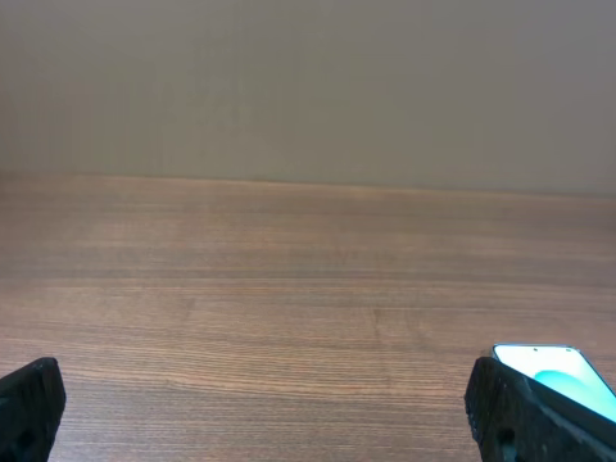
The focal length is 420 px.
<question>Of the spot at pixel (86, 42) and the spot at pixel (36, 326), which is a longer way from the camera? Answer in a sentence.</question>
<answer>The spot at pixel (86, 42) is farther.</answer>
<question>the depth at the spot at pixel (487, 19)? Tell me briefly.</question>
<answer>21.1 inches.</answer>
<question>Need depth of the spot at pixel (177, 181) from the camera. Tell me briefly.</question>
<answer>Around 24.0 inches.</answer>
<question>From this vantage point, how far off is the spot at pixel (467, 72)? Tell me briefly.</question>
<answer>22.4 inches from the camera.</answer>
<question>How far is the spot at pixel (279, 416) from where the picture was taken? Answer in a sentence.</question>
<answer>That's 11.1 inches.</answer>
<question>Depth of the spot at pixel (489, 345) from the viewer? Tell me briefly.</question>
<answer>Roughly 14.1 inches from the viewpoint.</answer>
